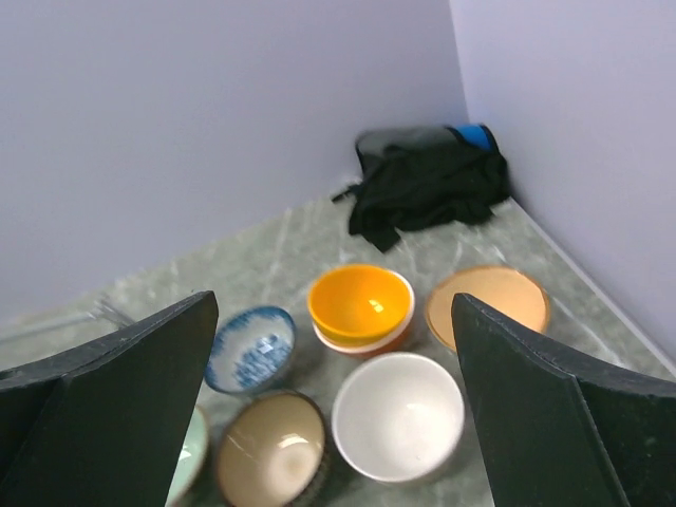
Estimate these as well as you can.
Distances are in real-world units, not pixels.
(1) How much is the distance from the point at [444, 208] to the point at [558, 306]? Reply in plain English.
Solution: Close to 8.2 in.
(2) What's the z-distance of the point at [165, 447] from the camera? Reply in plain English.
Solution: Somewhere near 4.3 in.
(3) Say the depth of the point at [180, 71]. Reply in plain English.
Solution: 24.1 in from the camera.
